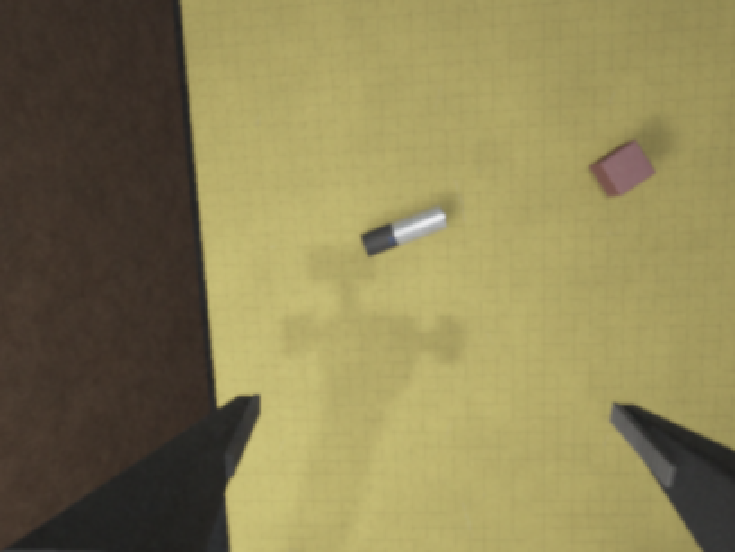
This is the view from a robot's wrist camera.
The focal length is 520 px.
Checking: how far is the battery near (403, 231) from my camera right now?
Answer:
Roughly 42.6 centimeters.
Tell me the distance between the battery near (403, 231) and the block near (622, 169).
Answer:
Roughly 17.3 centimeters.
the block near (622, 169) further than 52 centimeters from cam
Answer:
No.
Say the depth of pixel (141, 337).
Answer:
Roughly 97.7 centimeters.
